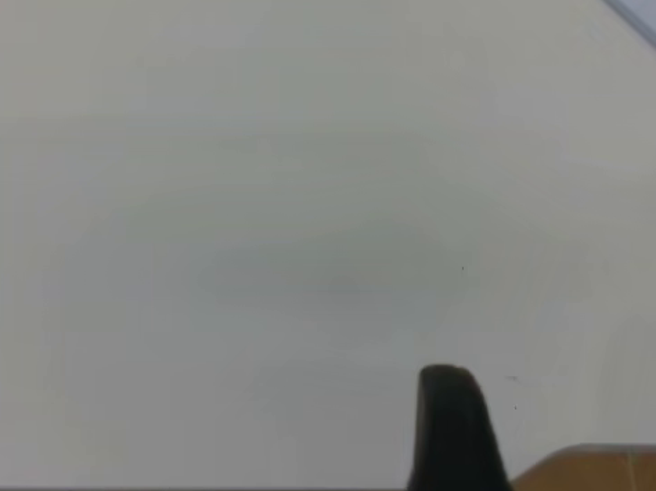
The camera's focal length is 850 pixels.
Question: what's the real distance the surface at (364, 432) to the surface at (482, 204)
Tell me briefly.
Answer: About 6.3 inches.

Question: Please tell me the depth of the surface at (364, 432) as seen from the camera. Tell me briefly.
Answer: Looks like 18.1 inches.

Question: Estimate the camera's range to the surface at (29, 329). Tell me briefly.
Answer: 18.9 inches, roughly.

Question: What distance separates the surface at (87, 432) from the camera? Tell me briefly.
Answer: 18.0 inches or so.

